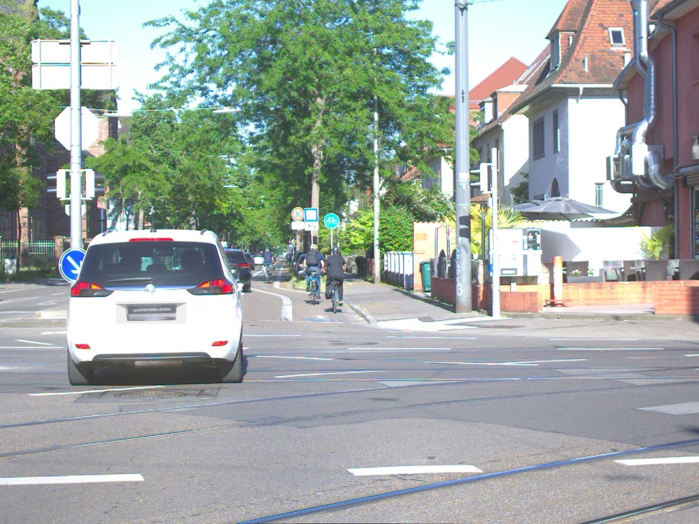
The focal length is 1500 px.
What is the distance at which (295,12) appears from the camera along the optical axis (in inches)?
2659

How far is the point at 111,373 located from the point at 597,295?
19481 millimetres

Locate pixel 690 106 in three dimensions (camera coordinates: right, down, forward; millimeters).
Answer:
(8883, -4025, 39095)

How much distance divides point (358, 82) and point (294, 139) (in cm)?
840

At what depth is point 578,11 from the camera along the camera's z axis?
59062 millimetres

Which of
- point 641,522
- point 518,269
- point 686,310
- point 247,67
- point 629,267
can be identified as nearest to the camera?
point 641,522

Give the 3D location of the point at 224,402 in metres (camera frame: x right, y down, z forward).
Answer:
(-1.20, 1.34, 14.35)

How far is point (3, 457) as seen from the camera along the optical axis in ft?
34.4

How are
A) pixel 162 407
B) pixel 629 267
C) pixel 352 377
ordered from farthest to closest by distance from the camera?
pixel 629 267 → pixel 352 377 → pixel 162 407

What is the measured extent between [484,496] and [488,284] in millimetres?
24303

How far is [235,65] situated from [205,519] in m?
57.6

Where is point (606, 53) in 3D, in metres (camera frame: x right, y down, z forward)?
(9.53, -7.66, 55.50)

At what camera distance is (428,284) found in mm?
50373

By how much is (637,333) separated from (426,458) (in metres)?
17.0

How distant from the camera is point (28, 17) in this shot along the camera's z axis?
2550 inches

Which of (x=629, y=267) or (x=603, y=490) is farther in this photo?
(x=629, y=267)

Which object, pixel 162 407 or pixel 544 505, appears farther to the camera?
pixel 162 407

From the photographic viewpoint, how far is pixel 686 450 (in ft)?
37.0

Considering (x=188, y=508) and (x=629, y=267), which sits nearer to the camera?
(x=188, y=508)

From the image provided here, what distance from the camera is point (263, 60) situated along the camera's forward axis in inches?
2551

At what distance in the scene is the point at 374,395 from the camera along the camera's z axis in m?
15.0

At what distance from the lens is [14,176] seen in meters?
71.4

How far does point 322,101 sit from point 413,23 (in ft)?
18.4
